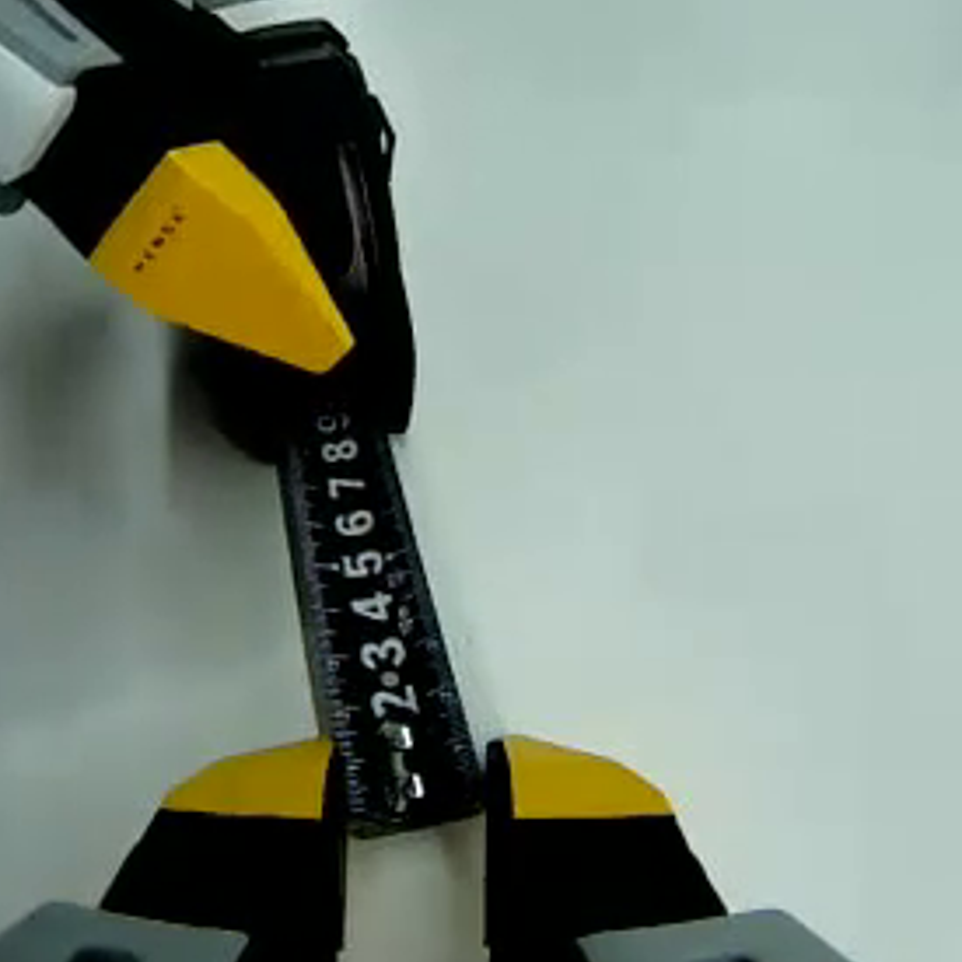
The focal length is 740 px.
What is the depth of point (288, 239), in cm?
12.9
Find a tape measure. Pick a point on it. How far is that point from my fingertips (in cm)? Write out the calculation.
Where the fingertips would meet: pixel (444, 715), depth ≈ 12.5 cm
Tape measure: pixel (386, 690), depth ≈ 11.4 cm
Ahead = object depth − fingertip depth = 11.4 − 12.5 = -1.1 cm
Right of the fingertips ≈ -1.0 cm
Down from the fingertips ≈ -1.0 cm
Distance = √(ahead² + right² + down²) = √((-1.1)² + (-1.0)² + (-1.0)²) = 1.8 cm
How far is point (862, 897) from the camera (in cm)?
9.5
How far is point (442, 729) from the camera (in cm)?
10.9
